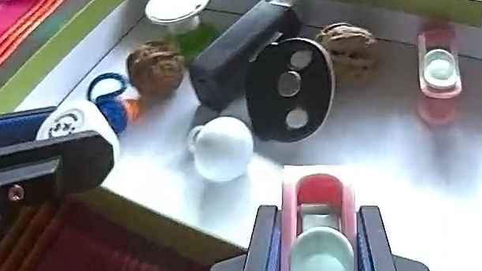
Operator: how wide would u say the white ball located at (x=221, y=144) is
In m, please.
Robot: 0.025
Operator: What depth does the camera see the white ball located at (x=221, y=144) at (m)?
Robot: 0.186
